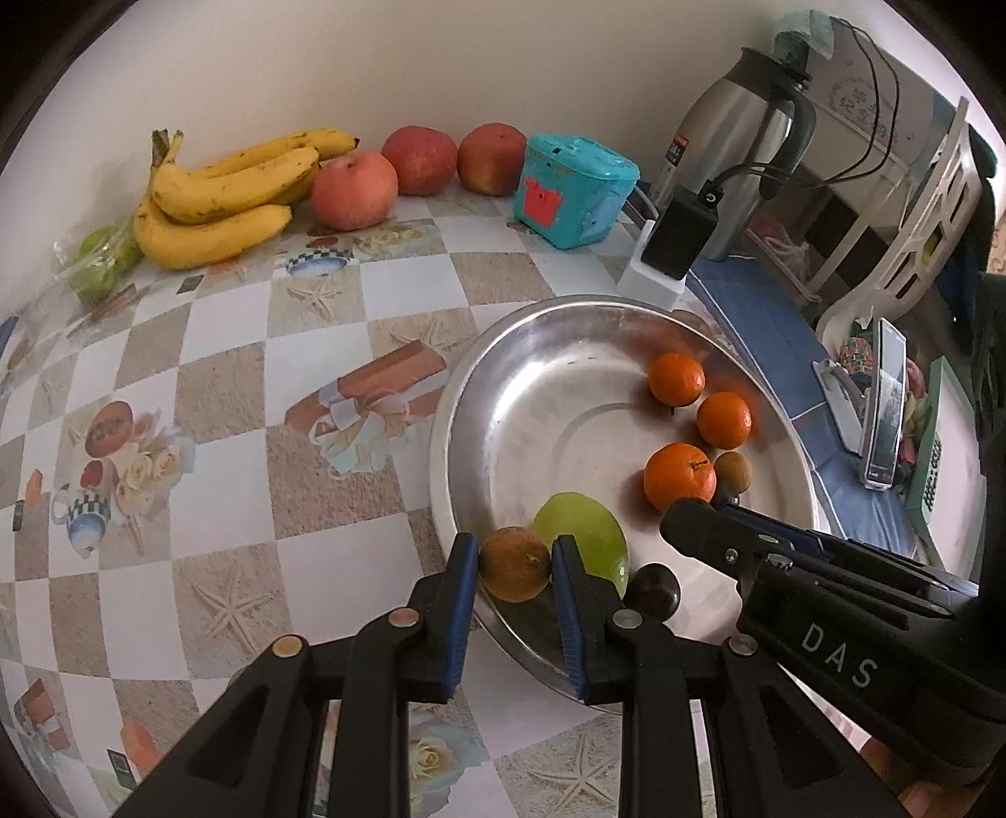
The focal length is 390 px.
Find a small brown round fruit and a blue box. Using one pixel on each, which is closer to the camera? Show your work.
Small brown round fruit: at (515, 564), depth ≈ 11.4 cm
Blue box: at (574, 189), depth ≈ 24.7 cm
Depths: 11.4 < 24.7
Closer to the camera: small brown round fruit
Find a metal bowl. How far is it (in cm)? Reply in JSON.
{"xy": [546, 407], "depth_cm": 21.7}
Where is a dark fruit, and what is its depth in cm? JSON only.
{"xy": [654, 589], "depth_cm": 16.0}
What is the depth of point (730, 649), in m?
0.061
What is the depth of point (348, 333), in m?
0.213
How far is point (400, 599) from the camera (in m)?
0.157
